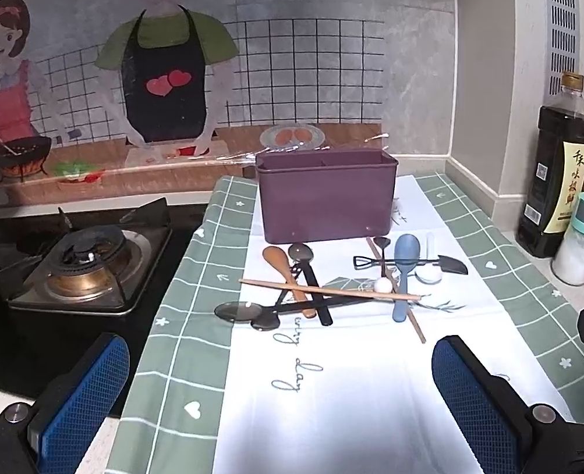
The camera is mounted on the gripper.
Input: Need depth of the purple utensil box at pixel [326, 202] from the camera. (in metres)
Output: 0.465 m.
Input: Need depth of pixel [340, 406] from the camera. (in metres)
Output: 0.267 m.
Input: Need depth of pixel [542, 242] from the camera. (in metres)
Output: 0.421 m.
Input: Need depth of the pale blue spoon at pixel [404, 270] from the camera. (in metres)
Output: 0.425 m.
Input: Need depth of pixel [216, 61] from the camera. (in metres)
Output: 0.561 m.
Input: Need depth of pixel [98, 388] from the camera. (in metres)
Output: 0.082 m.
Input: Estimate, in the real 3D scene, the distance from the purple utensil box at pixel [326, 202] to the pale blue spoon at pixel [404, 270]. (in metres)
Output: The distance is about 0.134 m.
Input: Please tell me the depth of pixel [542, 238] as seen from the camera. (in metres)
Output: Somewhere near 0.418 m.
